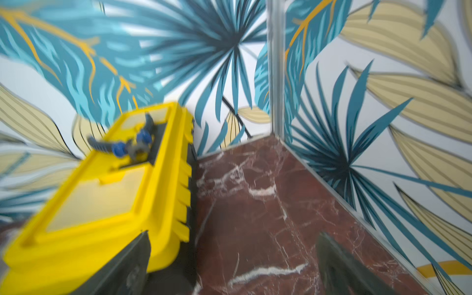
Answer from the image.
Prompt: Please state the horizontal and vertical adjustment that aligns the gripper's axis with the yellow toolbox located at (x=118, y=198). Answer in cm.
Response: Shift 13.4 centimetres left and 5.1 centimetres down.

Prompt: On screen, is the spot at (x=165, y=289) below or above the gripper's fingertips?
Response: In the camera image, the spot at (x=165, y=289) is below the gripper's fingertips.

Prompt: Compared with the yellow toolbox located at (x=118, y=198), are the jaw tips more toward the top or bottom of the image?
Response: The jaw tips are nearer the bottom of the image than the yellow toolbox located at (x=118, y=198).

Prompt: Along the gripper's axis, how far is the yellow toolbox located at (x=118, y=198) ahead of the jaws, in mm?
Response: Estimated 84 millimetres.

